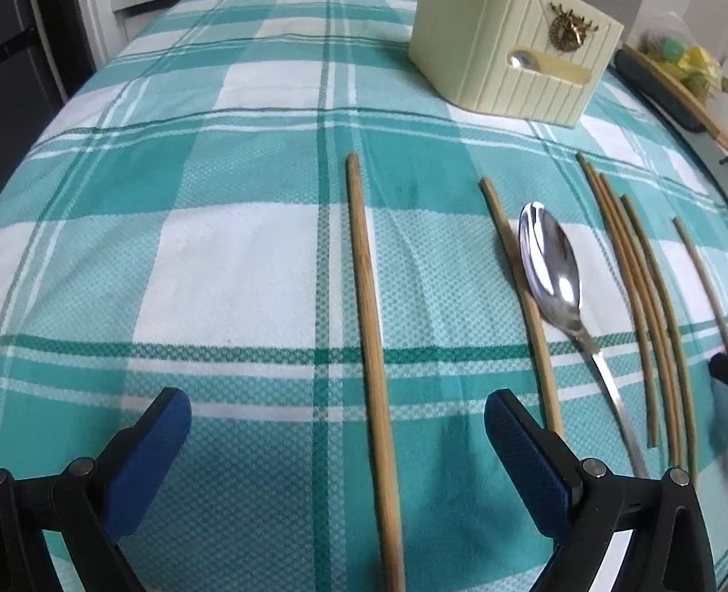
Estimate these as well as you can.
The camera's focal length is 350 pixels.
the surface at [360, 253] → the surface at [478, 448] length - 94 millimetres
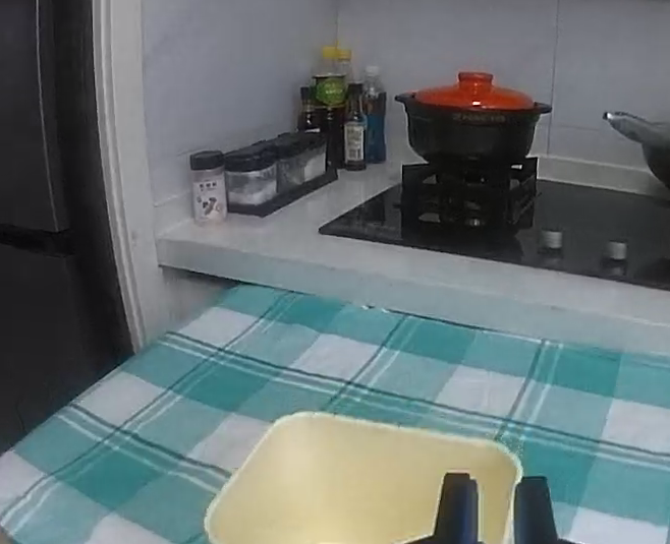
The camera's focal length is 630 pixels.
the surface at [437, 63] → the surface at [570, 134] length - 310 millimetres
